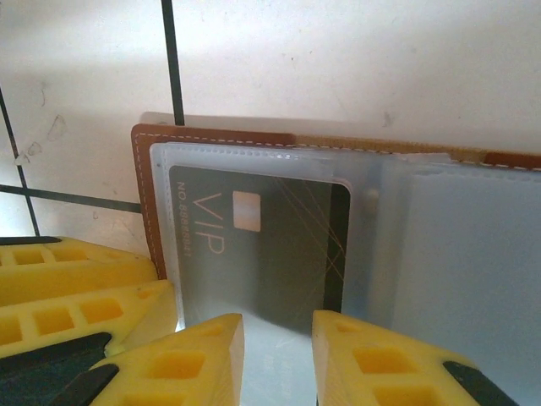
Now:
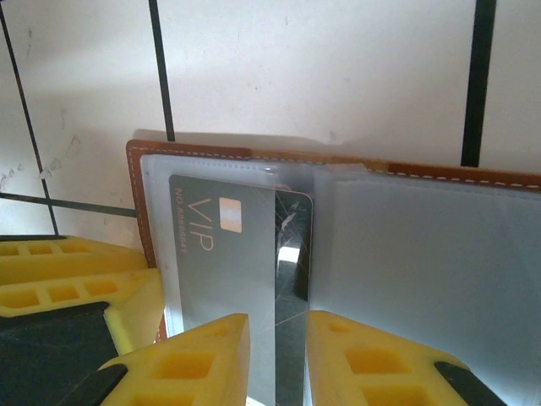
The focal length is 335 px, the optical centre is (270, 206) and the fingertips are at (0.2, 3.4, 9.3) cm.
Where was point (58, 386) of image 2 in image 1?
out of view
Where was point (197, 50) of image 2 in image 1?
[216, 12]
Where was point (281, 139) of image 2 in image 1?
[320, 122]
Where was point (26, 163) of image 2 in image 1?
[0, 148]
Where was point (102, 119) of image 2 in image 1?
[94, 99]
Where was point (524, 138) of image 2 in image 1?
out of view
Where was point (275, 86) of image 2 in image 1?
[317, 56]
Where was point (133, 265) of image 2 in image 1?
[141, 276]
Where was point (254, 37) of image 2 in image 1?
out of view
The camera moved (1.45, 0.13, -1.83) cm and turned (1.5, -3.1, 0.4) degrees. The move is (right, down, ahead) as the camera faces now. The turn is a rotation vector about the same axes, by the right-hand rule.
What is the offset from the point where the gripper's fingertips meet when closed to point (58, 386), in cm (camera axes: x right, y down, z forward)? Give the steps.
Match in image 1: out of view, so can't triangulate
Depth by eye ~ 9.7 cm
Right of the camera = (x - centre x) * depth / focal length = (58 - 270) * 9.7 / 335 = -6.1 cm
Down from the camera = (y - centre y) * depth / focal length = (386 - 206) * 9.7 / 335 = 5.2 cm
From the fingertips = (right, down, depth) - fingertips = (-6.1, 5.2, 9.7) - (0.2, 3.4, 9.3) = (-6.3, 1.8, 0.4) cm
Between the fingers? no
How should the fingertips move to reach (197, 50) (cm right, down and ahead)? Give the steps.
Match in image 1: (216, 12)
Lens distortion: small
Without the rotation = (216, 12) rotated by (-1.5, 3.1, -0.4) degrees = (234, 25)
Disparity in x = 234 - 197 = 37 px
Pixels from centre = 234 - 270 = -36 px
Depth = (focal length * move right - pixels from centre * move ahead) / disparity = (335 * 1.45 - (-36) * (-1.83)) / 37 = (485.75 - 65.88) / 37 = 419.87 / 37 = 11.3 cm
Right of the camera = (x - centre x) * depth / focal length = (197 - 270) * 11.3 / 335 = -2.5 cm
Down from the camera = (y - centre y) * depth / focal length = (50 - 206) * 11.3 / 335 = -5.3 cm
From the fingertips = (right, down, depth) - fingertips = (-2.5, -5.3, 11.3) - (0.2, 3.4, 9.3) = (-2.7, -8.7, 2.0) cm
Between the fingers? no
